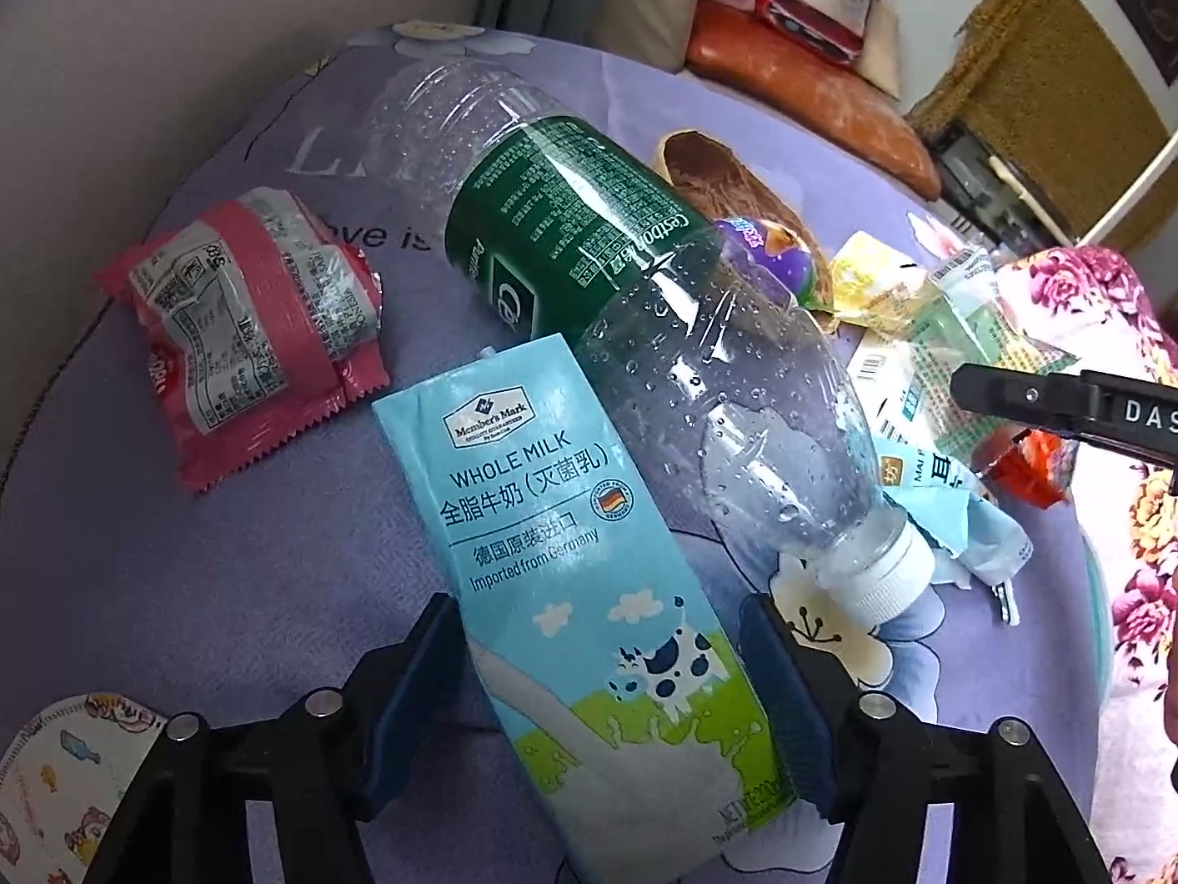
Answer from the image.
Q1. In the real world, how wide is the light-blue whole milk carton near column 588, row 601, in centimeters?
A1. 4.6 centimeters

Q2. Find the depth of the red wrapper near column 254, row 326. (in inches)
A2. 4.3 inches

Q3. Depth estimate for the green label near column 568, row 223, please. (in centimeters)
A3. 10.7 centimeters

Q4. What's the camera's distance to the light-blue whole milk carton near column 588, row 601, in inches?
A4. 3.7 inches

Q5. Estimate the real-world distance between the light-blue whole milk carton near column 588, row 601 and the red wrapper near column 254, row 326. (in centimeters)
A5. 10.9 centimeters

